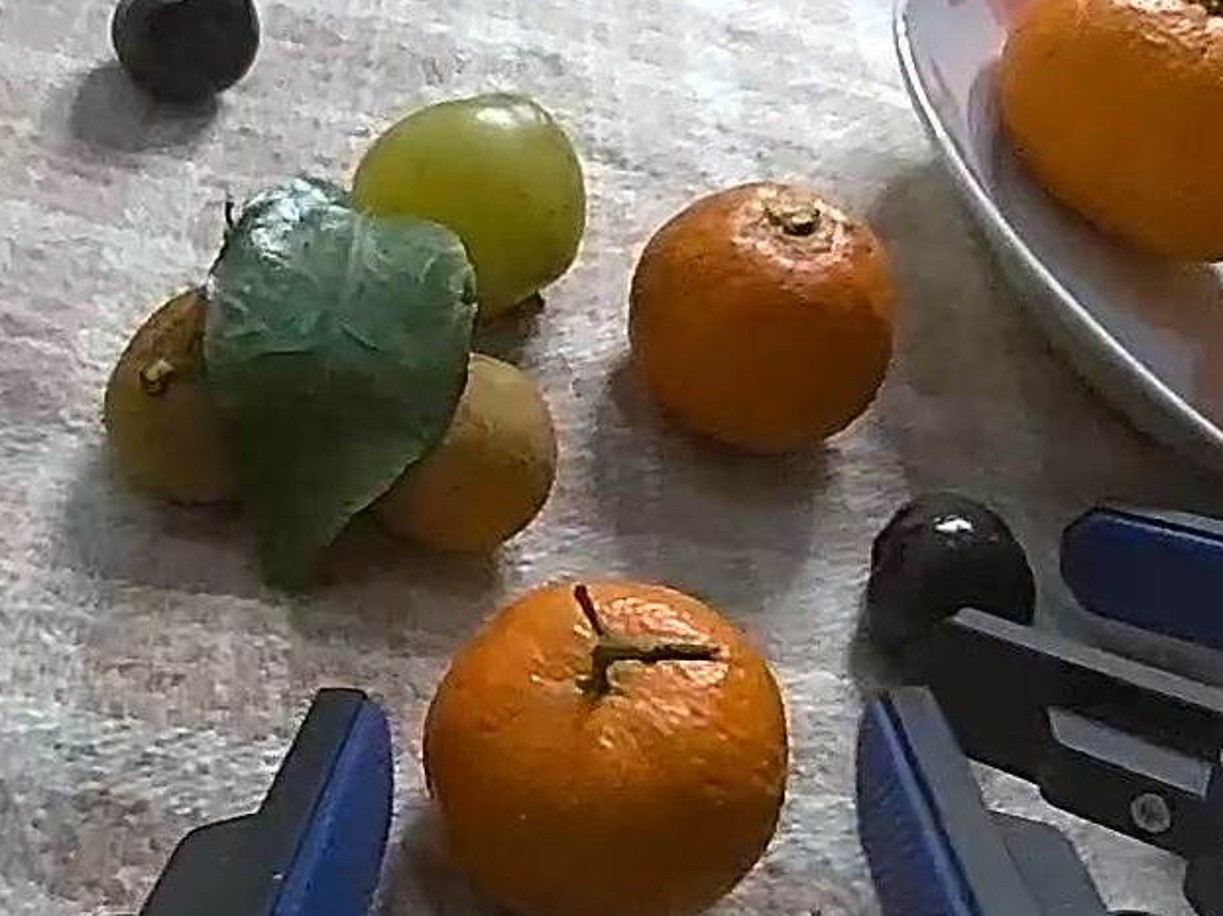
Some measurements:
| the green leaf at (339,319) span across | 2.9 cm |
